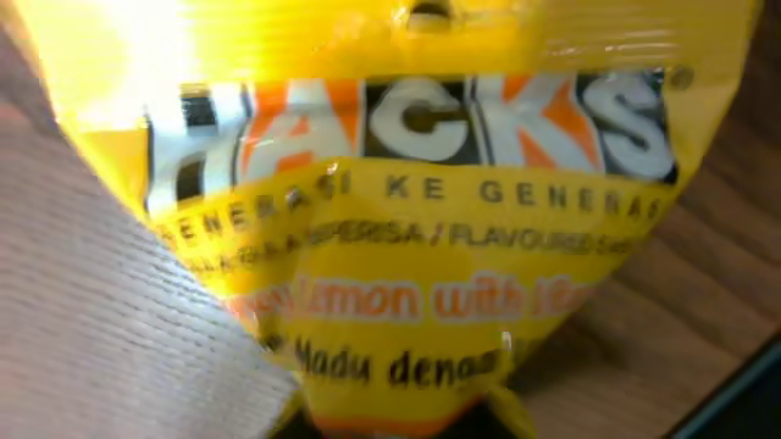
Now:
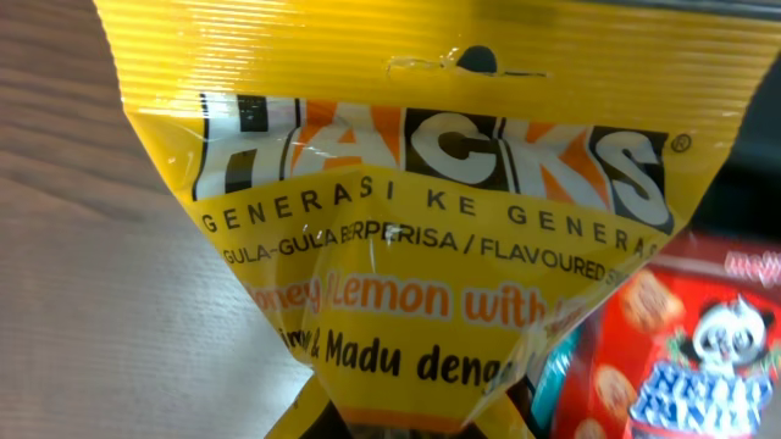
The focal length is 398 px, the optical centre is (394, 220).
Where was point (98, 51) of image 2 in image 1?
out of view
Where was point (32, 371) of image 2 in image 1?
out of view
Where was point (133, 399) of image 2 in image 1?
out of view
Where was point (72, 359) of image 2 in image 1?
out of view
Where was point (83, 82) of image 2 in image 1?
out of view
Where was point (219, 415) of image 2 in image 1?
out of view
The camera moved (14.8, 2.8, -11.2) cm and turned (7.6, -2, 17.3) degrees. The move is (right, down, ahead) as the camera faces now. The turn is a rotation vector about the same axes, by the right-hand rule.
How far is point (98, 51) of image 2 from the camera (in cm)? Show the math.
Match in image 1: out of view, so can't triangulate
Estimated depth ≈ 19.5 cm
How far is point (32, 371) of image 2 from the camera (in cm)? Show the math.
Match in image 1: out of view, so can't triangulate
Estimated depth ≈ 23.3 cm
